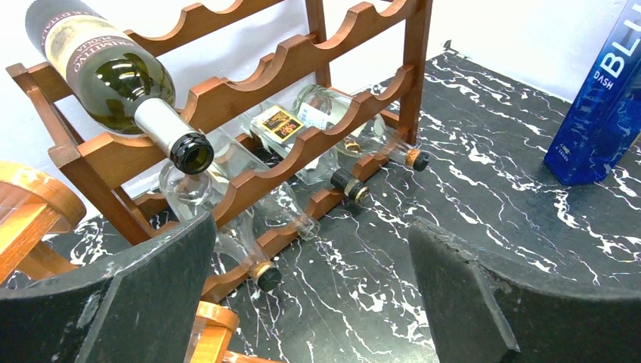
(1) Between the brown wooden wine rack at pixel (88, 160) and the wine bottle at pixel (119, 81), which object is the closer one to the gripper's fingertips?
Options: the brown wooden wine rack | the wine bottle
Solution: the brown wooden wine rack
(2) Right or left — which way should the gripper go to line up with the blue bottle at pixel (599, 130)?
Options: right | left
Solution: right
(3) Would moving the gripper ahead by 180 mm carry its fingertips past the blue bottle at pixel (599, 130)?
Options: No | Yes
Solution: No
